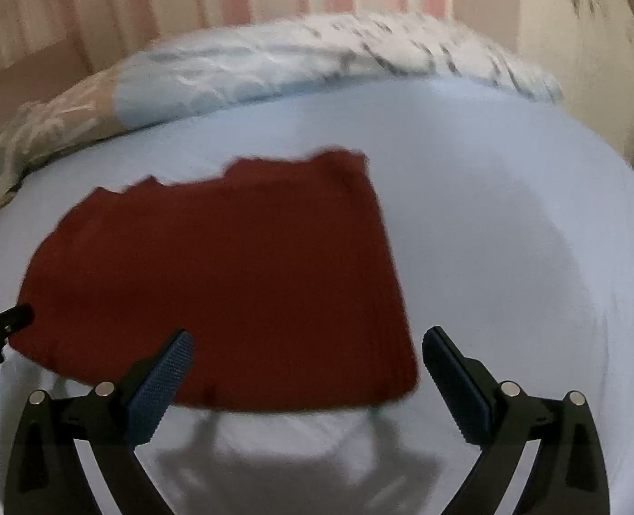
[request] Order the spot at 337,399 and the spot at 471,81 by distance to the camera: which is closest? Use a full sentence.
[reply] Between the spot at 471,81 and the spot at 337,399, the nearer to the camera turns out to be the spot at 337,399.
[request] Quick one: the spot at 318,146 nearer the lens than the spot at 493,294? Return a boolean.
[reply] False
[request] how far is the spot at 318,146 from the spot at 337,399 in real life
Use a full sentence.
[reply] A straight line from the spot at 337,399 to the spot at 318,146 would be 32.8 centimeters long.
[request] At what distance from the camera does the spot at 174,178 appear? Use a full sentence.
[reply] The spot at 174,178 sits 36.6 centimeters from the camera.
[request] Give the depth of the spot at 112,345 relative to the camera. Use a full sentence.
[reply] From the lens, the spot at 112,345 is about 19.2 centimeters away.
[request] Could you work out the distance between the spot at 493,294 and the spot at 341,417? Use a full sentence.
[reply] Measured in 3D, the distance from the spot at 493,294 to the spot at 341,417 is 16.6 centimeters.
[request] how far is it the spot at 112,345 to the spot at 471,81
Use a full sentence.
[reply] A string stretched from the spot at 112,345 to the spot at 471,81 would measure 83.2 centimeters.
